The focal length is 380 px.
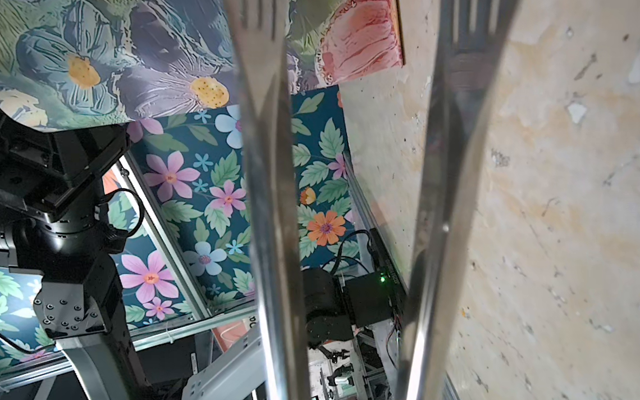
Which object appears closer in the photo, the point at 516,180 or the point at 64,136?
the point at 516,180

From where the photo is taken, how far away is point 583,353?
14.0 cm

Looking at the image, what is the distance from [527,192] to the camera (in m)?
0.153

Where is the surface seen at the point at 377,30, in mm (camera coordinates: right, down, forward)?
(39, -106, 254)

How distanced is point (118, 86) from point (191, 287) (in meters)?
0.654

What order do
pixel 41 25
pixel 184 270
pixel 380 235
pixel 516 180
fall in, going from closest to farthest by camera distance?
1. pixel 516 180
2. pixel 41 25
3. pixel 380 235
4. pixel 184 270

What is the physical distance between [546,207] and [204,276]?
0.801m

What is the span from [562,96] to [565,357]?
10.3cm

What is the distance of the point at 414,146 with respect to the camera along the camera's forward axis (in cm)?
28.4

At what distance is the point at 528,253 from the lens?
0.535ft

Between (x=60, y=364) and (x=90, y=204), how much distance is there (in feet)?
2.379

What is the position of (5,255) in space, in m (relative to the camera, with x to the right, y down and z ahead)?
(-0.293, 0.049, 0.366)

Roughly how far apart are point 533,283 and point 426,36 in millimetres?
138

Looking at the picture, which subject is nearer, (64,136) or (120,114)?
(120,114)

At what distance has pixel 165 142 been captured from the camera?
27.46 inches

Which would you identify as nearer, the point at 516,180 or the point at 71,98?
the point at 516,180

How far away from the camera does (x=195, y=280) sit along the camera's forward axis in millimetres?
842

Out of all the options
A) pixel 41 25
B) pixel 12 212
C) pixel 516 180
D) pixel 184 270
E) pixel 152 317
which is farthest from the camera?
pixel 152 317

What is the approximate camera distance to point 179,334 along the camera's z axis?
0.880 meters

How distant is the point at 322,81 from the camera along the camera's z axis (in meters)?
0.258

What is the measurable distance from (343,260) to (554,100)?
0.779 m

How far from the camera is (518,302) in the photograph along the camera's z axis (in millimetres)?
182

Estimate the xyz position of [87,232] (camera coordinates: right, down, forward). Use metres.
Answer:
(-0.224, 0.030, 0.375)
